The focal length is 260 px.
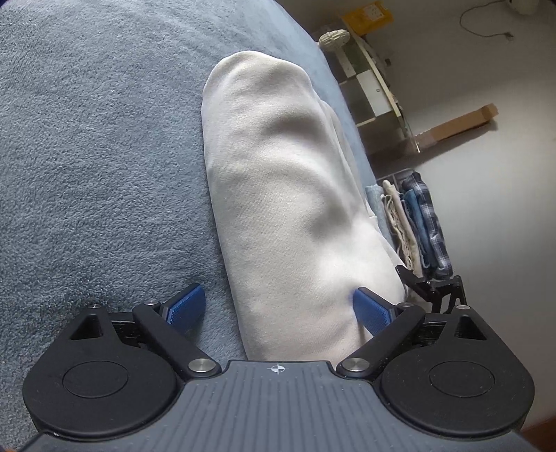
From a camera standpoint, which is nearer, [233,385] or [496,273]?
[233,385]

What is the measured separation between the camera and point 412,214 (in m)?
0.499

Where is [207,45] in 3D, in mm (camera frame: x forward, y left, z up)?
(206, 72, 184)

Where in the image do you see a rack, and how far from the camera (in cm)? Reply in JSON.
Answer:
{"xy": [417, 226], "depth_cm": 49.2}

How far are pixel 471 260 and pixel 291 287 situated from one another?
1.698 m

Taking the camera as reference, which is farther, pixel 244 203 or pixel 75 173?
pixel 244 203

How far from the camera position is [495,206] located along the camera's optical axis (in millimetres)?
1207

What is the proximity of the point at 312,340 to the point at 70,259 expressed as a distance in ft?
0.403

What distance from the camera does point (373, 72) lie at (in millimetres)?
1136

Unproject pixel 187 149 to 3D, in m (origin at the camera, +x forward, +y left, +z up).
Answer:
(0.158, 0.060, 0.052)

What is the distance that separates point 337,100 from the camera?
0.639 m

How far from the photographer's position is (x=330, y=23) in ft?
3.942

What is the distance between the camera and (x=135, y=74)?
130 mm

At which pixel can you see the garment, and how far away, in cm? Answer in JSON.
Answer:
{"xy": [278, 194], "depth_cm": 14.2}

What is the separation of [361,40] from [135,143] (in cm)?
161.0

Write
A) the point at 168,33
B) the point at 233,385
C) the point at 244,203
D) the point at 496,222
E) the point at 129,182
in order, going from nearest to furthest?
the point at 233,385 → the point at 129,182 → the point at 244,203 → the point at 168,33 → the point at 496,222

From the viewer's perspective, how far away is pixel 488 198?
1235 millimetres

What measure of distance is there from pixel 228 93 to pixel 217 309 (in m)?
0.135

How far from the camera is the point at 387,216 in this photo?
534mm

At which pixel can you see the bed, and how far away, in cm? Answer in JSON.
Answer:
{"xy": [87, 156], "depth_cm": 9.8}
